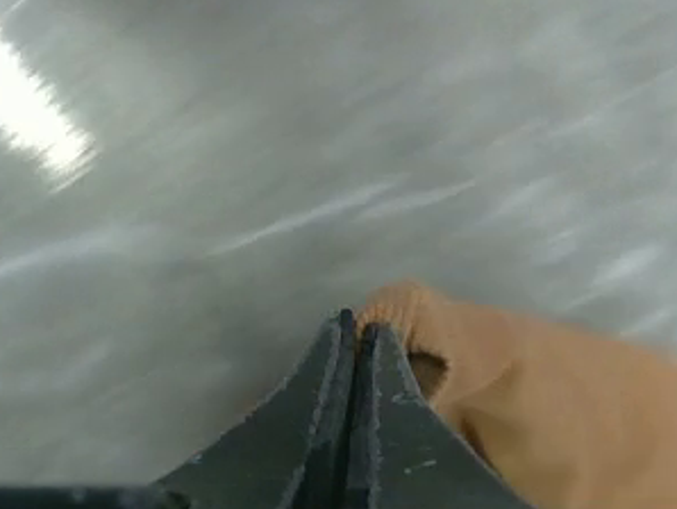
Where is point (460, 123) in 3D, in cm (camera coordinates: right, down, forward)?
(3.3, -3.6, 24.1)

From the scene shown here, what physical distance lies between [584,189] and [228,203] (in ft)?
0.349

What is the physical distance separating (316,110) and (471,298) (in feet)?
0.222

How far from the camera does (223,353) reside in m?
0.222

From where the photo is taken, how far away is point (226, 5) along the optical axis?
8.51 inches

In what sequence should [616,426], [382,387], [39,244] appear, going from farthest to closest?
[616,426] → [39,244] → [382,387]

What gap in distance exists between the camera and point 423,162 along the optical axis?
0.238 m

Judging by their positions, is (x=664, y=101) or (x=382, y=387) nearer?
(x=382, y=387)

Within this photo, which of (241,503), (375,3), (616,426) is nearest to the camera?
(241,503)

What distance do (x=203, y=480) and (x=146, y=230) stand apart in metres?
0.137

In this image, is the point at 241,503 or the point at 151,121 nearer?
the point at 241,503

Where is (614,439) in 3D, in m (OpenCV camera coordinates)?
(0.081, 0.054, 0.255)

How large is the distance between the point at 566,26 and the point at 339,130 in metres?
0.077

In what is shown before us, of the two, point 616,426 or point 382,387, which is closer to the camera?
point 382,387

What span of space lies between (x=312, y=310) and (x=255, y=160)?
4.1cm

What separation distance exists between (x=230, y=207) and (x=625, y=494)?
143mm

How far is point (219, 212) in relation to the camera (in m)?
0.219

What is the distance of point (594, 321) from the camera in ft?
0.858

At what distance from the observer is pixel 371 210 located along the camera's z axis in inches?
9.18

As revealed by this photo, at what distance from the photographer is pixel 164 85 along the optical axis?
21.2 centimetres

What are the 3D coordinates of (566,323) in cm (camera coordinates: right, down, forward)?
(6.7, 2.0, 25.7)

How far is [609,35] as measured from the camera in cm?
25.7

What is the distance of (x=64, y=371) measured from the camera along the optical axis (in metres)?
0.208
